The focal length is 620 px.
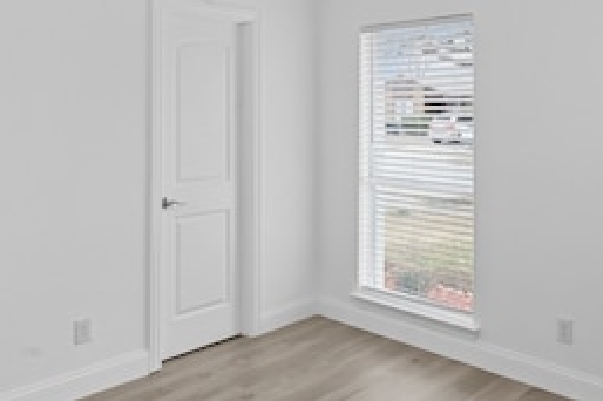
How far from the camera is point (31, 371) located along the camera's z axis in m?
3.48

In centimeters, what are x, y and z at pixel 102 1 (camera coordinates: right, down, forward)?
(-107, -112, 347)

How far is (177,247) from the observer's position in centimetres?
407

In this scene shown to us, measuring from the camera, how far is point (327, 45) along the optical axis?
443cm

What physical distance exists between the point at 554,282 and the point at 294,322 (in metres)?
1.96

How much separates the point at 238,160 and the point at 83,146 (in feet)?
3.58

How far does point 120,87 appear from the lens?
362 centimetres

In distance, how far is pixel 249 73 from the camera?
420 cm

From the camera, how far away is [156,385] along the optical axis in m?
3.75

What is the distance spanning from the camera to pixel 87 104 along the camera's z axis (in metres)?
3.51

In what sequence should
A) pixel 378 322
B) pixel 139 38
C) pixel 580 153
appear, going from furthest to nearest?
pixel 378 322
pixel 139 38
pixel 580 153

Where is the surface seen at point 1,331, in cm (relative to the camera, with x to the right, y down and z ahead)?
(-142, 60, 336)

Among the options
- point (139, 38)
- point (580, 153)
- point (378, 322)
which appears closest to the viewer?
point (580, 153)

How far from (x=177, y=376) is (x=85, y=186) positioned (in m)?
1.20

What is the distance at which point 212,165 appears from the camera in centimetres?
418

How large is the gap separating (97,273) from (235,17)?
1757 millimetres

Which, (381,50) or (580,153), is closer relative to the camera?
(580,153)

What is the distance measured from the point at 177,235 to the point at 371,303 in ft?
4.50

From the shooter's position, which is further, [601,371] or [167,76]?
[167,76]

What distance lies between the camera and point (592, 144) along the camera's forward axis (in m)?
3.04

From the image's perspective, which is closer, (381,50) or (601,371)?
(601,371)

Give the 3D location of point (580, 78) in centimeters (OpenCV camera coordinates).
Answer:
(148, -64, 304)

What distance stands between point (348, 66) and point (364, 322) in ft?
5.83
